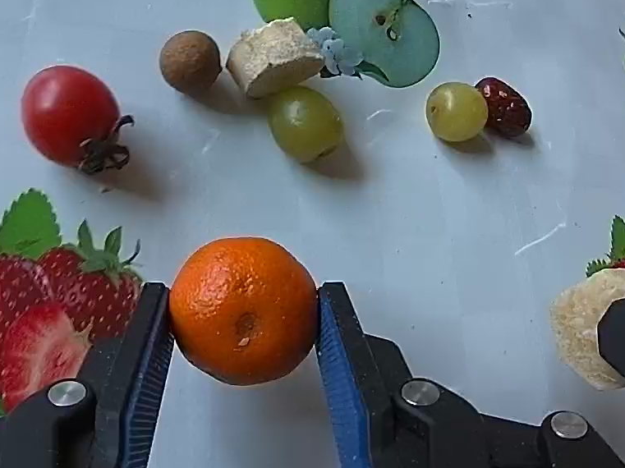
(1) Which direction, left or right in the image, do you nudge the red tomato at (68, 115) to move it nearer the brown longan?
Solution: right
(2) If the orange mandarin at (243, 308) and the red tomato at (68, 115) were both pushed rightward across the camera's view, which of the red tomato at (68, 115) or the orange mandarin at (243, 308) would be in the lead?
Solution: the orange mandarin
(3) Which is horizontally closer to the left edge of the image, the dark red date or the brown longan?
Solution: the brown longan
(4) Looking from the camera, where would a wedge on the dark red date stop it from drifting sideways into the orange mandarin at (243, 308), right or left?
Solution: left
